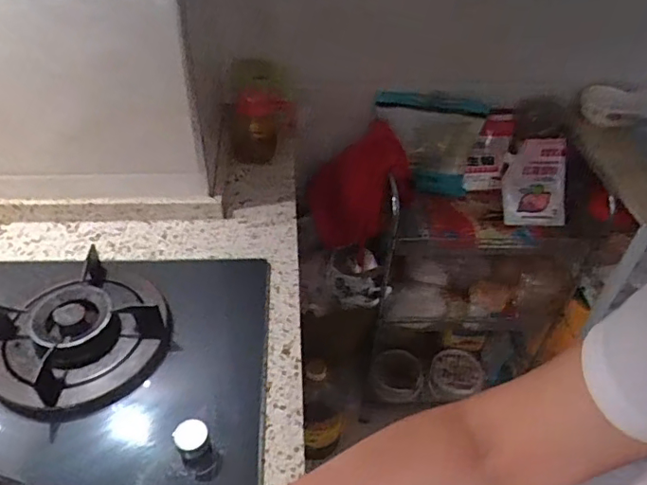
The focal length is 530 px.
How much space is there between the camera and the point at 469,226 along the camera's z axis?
3.905 feet

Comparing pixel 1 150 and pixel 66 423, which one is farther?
pixel 1 150

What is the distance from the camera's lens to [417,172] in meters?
1.21

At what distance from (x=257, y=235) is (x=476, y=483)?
658 mm

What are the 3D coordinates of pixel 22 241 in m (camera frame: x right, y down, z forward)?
(-0.511, -0.003, 0.904)

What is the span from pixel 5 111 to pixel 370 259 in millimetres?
762

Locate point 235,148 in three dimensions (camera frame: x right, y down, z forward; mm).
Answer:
(-176, -189, 1067)

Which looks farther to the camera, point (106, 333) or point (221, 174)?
point (221, 174)

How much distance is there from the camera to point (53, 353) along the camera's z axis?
2.295ft

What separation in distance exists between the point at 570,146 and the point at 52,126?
3.505 ft

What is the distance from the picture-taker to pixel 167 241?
3.018 feet

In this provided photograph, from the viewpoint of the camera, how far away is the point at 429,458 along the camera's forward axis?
0.34m

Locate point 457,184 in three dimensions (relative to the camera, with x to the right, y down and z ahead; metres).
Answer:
(0.313, -0.137, 1.250)

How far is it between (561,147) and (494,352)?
685 mm

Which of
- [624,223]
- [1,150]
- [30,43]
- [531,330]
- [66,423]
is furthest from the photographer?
[531,330]

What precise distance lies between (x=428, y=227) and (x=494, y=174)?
9.38 inches

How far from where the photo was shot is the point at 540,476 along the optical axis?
1.094 ft

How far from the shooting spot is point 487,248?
3.827 feet

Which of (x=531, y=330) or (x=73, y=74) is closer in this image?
(x=73, y=74)

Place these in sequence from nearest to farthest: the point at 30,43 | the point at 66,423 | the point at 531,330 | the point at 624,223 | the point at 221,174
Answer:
the point at 66,423 → the point at 30,43 → the point at 221,174 → the point at 624,223 → the point at 531,330

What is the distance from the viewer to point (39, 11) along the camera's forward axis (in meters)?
0.71

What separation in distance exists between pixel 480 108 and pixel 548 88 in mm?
150

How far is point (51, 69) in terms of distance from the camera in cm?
77.6
